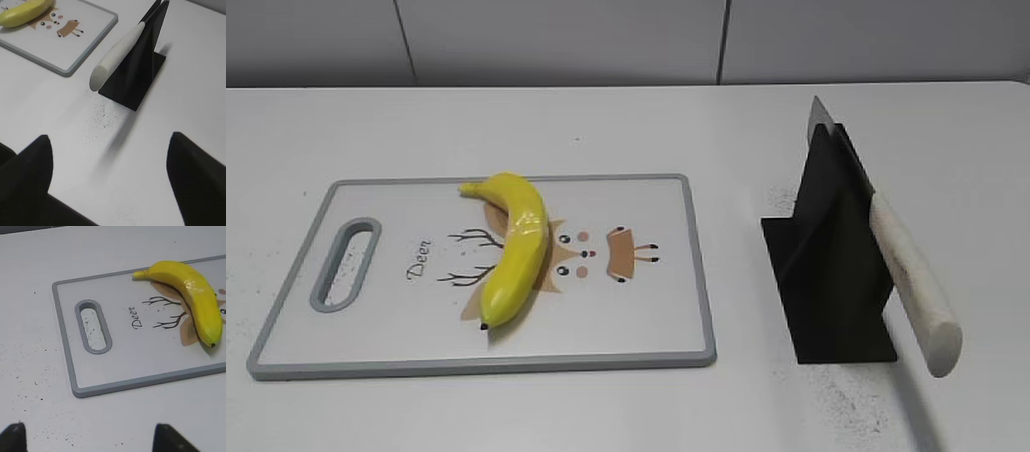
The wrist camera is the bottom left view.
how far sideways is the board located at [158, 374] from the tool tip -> 92 mm right
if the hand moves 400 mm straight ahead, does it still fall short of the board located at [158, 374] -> no
